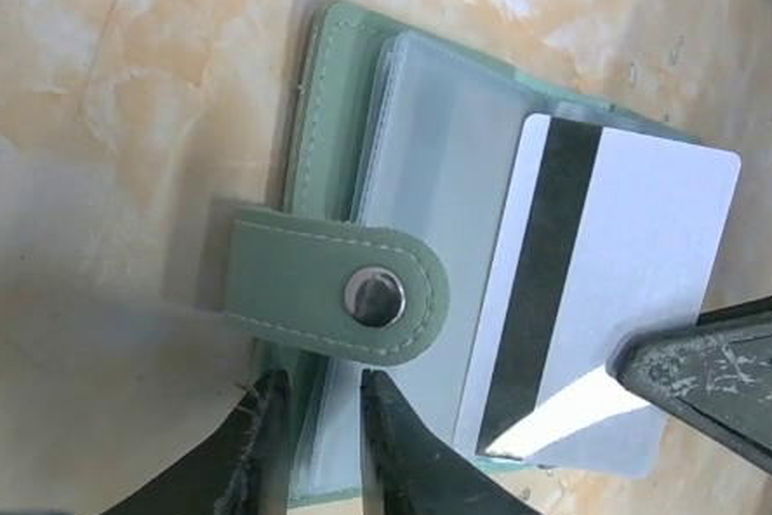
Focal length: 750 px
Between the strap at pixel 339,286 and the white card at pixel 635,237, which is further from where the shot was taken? The white card
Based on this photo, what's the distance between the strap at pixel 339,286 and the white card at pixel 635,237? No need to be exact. ~0.10 m
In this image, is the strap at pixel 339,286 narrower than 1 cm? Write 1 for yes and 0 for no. 0
